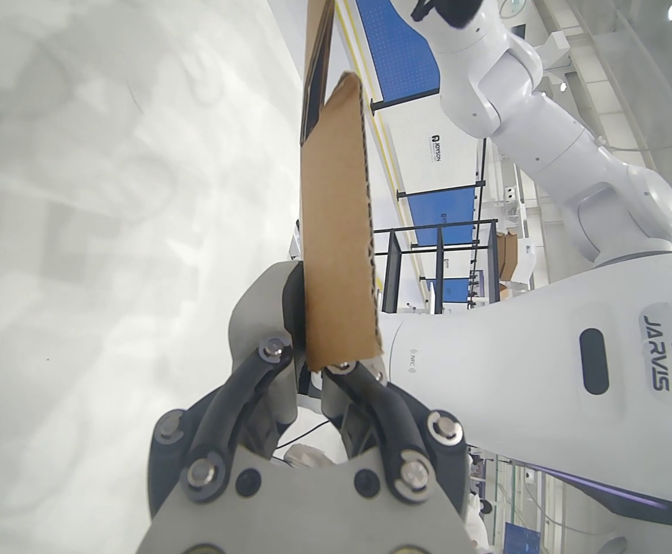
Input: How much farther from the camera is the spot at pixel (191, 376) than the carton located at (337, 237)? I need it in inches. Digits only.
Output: 7.6
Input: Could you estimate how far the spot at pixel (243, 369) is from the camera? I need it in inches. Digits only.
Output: 3.2
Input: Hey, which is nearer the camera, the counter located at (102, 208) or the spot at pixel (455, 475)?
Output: spot at pixel (455, 475)
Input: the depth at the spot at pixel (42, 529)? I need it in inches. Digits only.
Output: 5.7
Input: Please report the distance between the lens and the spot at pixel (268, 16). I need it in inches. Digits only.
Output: 16.9
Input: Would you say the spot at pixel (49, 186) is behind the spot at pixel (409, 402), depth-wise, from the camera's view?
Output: Yep
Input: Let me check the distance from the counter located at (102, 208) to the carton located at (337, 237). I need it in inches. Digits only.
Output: 8.9
